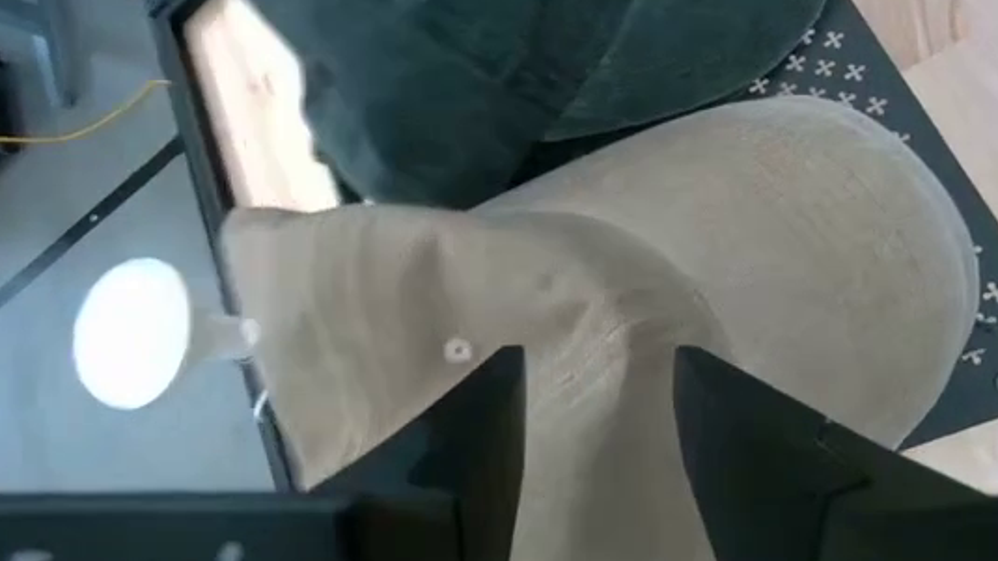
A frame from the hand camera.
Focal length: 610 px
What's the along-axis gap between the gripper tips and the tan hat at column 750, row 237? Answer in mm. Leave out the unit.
65
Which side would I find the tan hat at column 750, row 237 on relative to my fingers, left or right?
right
